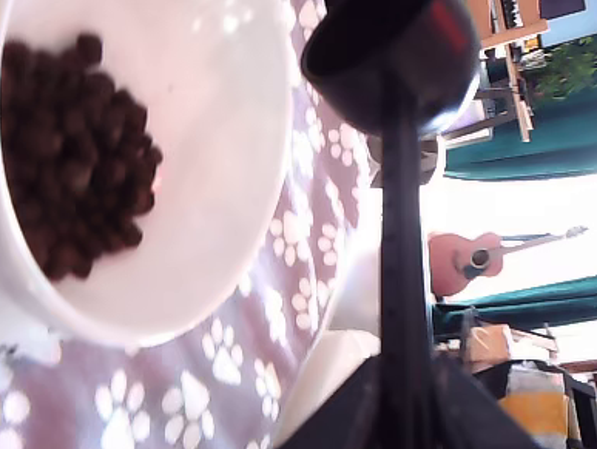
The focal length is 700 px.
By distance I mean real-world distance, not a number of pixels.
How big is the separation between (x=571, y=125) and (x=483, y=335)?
115.5cm

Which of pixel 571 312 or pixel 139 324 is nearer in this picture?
pixel 139 324

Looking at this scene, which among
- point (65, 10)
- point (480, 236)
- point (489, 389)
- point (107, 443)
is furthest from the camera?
point (480, 236)

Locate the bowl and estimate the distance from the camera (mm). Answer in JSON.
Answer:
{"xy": [210, 31], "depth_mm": 239}

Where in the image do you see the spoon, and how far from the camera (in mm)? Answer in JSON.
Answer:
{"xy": [397, 47], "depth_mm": 164}

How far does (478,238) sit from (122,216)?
402.2cm

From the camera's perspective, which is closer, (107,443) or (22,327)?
(22,327)

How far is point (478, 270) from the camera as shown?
4.187 m

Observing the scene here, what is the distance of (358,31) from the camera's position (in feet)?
0.634

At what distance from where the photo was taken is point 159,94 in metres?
0.242

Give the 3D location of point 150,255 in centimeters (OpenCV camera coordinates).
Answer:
(-4.6, 1.0, 22.6)

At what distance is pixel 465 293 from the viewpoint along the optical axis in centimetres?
425.4

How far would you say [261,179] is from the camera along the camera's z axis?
255mm

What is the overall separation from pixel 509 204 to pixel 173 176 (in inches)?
151.21

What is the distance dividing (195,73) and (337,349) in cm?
26.6

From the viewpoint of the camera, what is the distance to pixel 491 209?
3933 mm

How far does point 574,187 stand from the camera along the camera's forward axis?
370.7 cm

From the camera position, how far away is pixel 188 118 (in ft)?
0.825

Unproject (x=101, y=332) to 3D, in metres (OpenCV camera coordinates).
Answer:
(-0.049, 0.027, 0.183)
